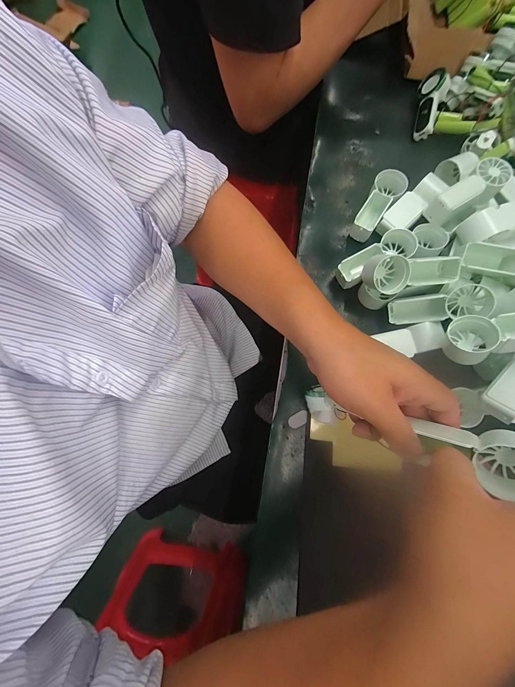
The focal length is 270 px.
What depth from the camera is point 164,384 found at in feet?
0.973

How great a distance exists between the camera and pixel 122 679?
0.172 metres

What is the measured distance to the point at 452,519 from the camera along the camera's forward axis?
0.149 m

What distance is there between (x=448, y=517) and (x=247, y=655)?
15.9 centimetres

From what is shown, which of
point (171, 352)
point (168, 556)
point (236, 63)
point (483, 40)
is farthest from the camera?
point (168, 556)

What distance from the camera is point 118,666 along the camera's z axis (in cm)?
17.7

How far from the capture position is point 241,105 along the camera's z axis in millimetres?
390

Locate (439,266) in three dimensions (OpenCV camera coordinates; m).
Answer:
(0.208, -0.088, 0.309)

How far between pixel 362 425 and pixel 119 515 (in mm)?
245

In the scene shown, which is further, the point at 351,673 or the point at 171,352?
the point at 171,352

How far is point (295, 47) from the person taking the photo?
31.1 centimetres

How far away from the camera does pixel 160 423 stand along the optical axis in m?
0.294

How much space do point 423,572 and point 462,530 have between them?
31 millimetres

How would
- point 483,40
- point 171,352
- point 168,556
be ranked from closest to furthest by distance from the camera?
point 171,352
point 483,40
point 168,556

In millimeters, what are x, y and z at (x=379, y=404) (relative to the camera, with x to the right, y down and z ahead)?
(85, 43, 188)

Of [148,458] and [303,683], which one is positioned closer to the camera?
[303,683]

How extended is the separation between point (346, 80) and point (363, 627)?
644 millimetres

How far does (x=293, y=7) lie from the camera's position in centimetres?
27.7

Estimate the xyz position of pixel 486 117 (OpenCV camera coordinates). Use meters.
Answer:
(0.306, -0.302, 0.360)

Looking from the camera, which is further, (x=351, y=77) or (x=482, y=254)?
(x=351, y=77)

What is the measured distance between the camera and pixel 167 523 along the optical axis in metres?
0.953

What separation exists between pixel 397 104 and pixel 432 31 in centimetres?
12.6

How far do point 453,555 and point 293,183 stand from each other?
0.653m
